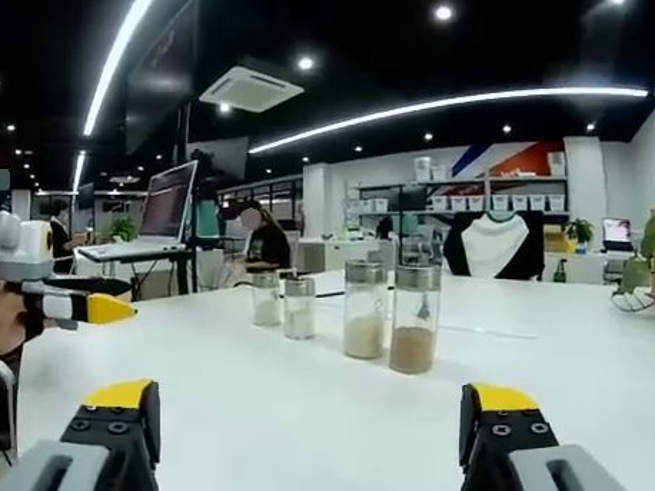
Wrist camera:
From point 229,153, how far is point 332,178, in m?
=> 4.06m
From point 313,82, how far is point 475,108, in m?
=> 2.60m
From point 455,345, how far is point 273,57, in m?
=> 3.35m
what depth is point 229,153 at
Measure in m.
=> 2.02m
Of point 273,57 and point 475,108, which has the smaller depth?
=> point 273,57
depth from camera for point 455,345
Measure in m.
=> 0.39m
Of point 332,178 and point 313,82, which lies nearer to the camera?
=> point 313,82
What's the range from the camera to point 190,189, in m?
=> 0.75m
